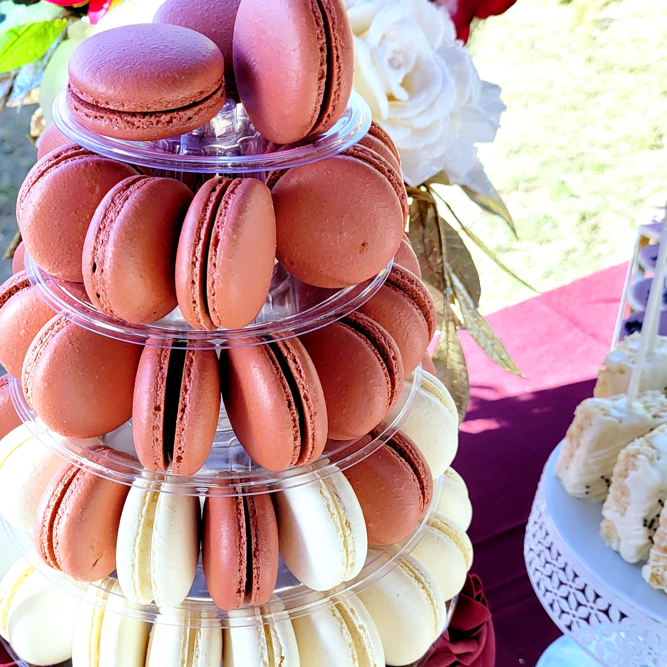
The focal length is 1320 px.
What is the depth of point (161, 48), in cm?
35.4
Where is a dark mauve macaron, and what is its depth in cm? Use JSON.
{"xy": [292, 53], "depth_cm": 35.1}
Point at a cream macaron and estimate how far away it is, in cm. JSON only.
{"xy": [108, 649], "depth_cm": 43.5}
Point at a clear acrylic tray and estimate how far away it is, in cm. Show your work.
Position in the image: (219, 456)
Edges: (47, 446), (400, 425)
Span in pixels = sqrt((400 - 47)^2 + (446 - 425)^2) = 354 px
Actual span: about 11.3 cm
Depth = focal length * actual span / span in pixels = 1320 * 11.3 / 354 = 42.1 cm
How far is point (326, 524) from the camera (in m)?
0.412
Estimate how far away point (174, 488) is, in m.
0.408
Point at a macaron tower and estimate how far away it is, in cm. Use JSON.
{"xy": [217, 383], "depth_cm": 38.6}
